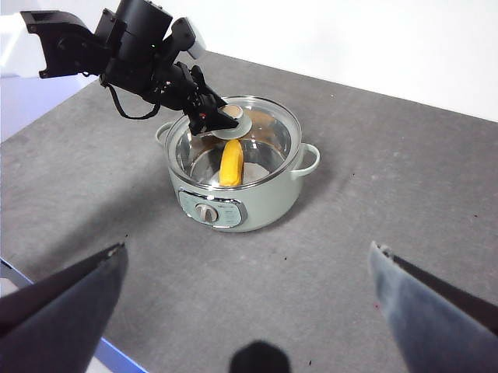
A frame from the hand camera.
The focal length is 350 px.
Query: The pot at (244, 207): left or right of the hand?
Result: left
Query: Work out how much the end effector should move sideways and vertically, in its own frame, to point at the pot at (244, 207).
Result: 1.6 cm to the left, 16.0 cm down
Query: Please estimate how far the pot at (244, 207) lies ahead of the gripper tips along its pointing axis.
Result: 38.6 cm
